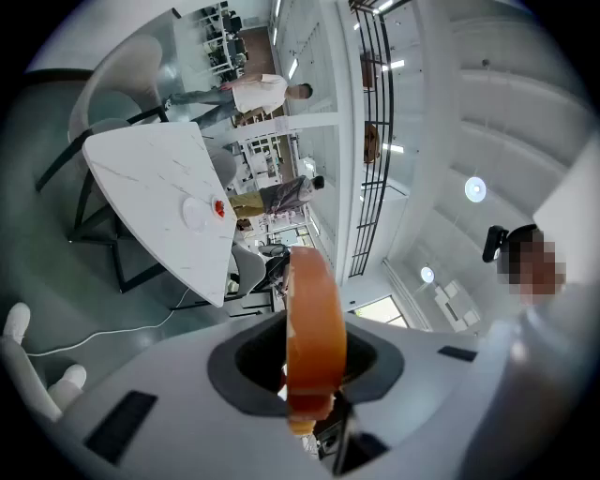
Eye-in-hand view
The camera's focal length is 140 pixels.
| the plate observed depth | 49 cm |
